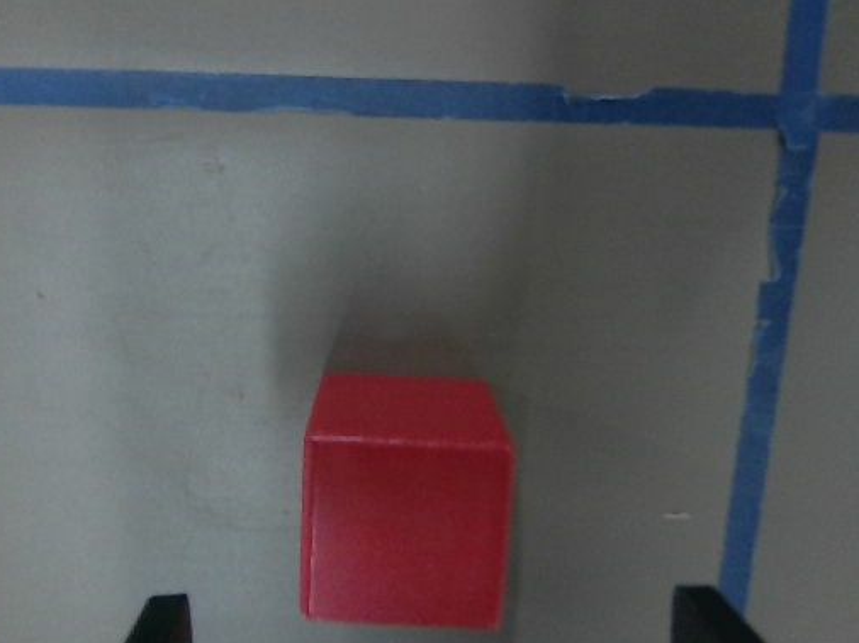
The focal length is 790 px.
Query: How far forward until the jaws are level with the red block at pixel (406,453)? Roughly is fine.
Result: About 2cm
